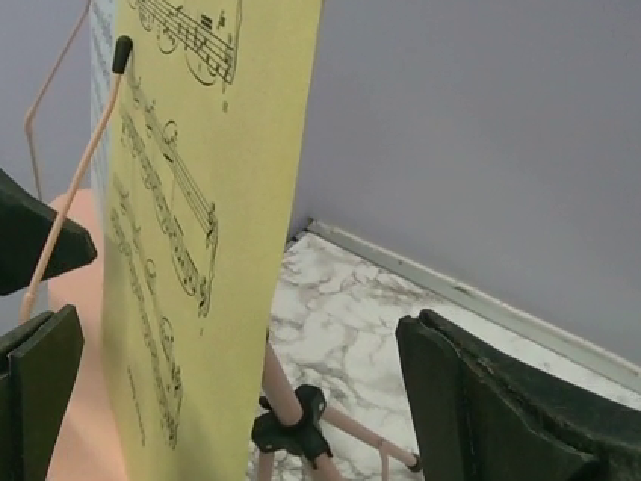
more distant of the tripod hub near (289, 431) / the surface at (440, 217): The surface at (440, 217).
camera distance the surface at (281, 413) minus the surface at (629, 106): -15 centimeters.
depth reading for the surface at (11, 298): 82 centimeters.
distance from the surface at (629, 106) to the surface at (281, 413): 42 centimeters.
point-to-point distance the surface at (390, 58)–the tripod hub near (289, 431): 51 centimeters.
